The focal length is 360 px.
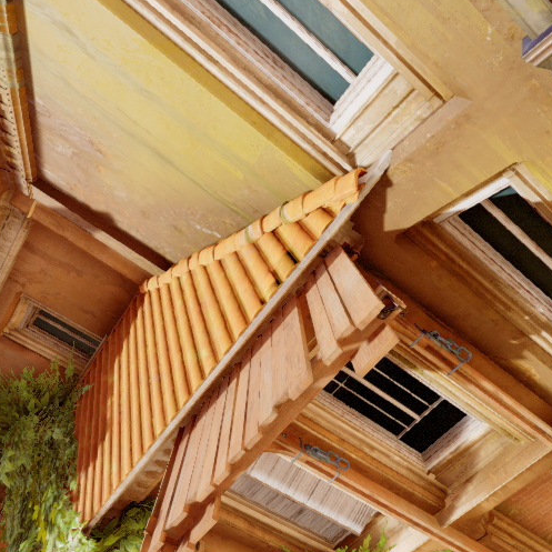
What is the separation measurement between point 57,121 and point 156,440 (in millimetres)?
3873

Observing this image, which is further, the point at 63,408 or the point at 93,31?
the point at 63,408

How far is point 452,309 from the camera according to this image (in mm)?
4030

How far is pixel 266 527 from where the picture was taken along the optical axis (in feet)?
18.3

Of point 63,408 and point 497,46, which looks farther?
point 63,408

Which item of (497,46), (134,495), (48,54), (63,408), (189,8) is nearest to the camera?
(497,46)

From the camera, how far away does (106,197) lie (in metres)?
4.99

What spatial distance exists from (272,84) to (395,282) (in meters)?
2.39

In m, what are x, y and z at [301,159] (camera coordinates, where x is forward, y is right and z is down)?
(3.36, 0.23, -1.06)

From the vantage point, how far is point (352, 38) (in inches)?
113

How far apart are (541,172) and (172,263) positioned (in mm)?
4744

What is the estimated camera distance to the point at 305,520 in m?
5.76

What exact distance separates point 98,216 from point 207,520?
4461 millimetres

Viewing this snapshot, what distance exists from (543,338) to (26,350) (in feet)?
28.4

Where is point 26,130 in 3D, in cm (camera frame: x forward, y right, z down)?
(439, -303, -174)

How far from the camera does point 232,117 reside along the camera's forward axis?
10.7 feet

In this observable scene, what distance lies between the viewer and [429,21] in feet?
7.36

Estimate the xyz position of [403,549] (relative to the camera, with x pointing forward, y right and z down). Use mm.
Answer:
(5442, 2038, 4376)

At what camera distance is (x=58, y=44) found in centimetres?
339

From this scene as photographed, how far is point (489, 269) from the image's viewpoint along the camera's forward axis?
3769 mm

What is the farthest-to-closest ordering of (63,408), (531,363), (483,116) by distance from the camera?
1. (63,408)
2. (531,363)
3. (483,116)

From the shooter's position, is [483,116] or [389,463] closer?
[483,116]

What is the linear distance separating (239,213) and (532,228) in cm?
298
